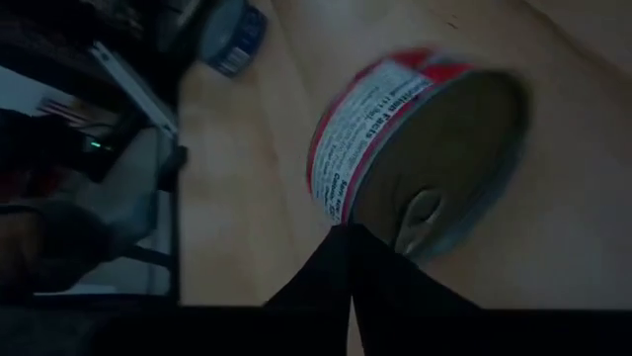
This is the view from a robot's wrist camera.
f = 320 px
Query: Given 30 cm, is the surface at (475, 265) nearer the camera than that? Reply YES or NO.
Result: YES.
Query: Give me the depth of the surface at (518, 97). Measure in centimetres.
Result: The depth is 12.0 cm.
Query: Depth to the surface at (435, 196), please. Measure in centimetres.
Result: It's about 13.0 cm away.
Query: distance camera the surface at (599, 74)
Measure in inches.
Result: Depth: 5.2 in.
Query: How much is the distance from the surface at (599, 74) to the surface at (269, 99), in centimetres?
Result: Just about 23.6 cm.
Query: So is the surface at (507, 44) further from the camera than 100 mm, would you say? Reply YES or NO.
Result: YES.
